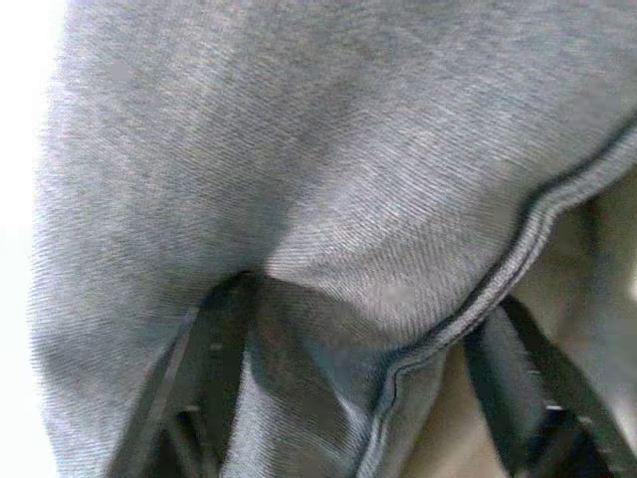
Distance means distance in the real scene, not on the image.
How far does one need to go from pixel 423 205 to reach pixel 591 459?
0.051 meters

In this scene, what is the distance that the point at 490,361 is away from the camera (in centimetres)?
8.2

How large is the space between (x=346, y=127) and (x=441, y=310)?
4.2 cm

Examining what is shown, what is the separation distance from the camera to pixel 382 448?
102mm

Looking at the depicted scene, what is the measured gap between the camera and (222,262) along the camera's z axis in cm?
9.3

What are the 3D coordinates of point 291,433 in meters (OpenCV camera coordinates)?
(-0.007, 0.053, 0.106)

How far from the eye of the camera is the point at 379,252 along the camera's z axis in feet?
0.256

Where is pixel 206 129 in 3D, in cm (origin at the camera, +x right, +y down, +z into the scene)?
(-2.0, -1.9, 7.3)

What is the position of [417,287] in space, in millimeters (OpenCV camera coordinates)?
(20, 11, 81)

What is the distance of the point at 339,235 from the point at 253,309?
33mm

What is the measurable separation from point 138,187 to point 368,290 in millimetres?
52

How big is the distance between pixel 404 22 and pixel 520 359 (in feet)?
0.210

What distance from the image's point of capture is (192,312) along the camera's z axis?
3.83 inches

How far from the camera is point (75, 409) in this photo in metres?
0.098

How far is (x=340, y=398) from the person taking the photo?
107 mm

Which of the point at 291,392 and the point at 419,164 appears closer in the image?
the point at 419,164

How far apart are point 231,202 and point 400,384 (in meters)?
0.059

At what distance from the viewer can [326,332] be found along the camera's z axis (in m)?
0.101

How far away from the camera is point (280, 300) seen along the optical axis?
0.101m

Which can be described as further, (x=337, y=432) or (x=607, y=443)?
(x=337, y=432)
